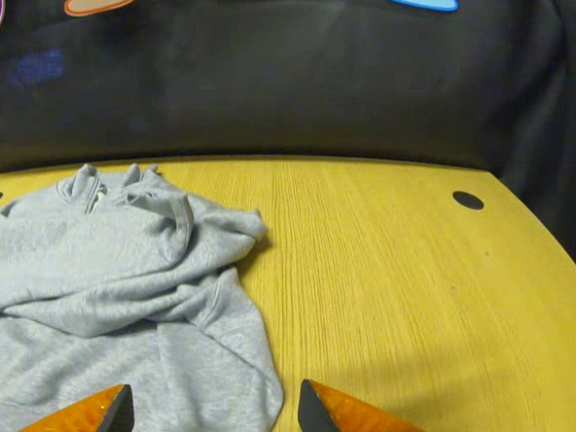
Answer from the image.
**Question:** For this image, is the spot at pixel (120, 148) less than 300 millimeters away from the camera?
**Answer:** No

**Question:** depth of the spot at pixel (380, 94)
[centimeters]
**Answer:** 48.7 centimeters from the camera.

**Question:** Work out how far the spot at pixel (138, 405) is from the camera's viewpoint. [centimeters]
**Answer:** Around 16.7 centimeters.

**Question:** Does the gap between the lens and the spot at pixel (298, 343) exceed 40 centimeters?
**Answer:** No

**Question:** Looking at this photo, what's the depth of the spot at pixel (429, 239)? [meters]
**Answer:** Estimated at 0.367 meters.

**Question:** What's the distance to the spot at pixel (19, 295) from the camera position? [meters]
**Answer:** Depth: 0.215 meters.

